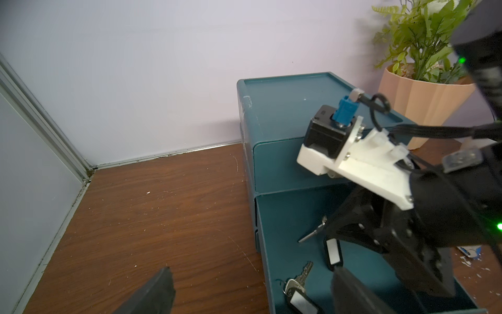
The horizontal offset in the image from the tool tip to the black-tagged key at (300,303) is 59 mm to the right.
Along the gripper's pointing direction, the black-tagged key at (300,303) lies ahead of the fingertips by 58 mm.
Looking through the wrist camera, the vertical separation between the gripper's forward line and the black-tagged key at (300,303) is 139 mm down.
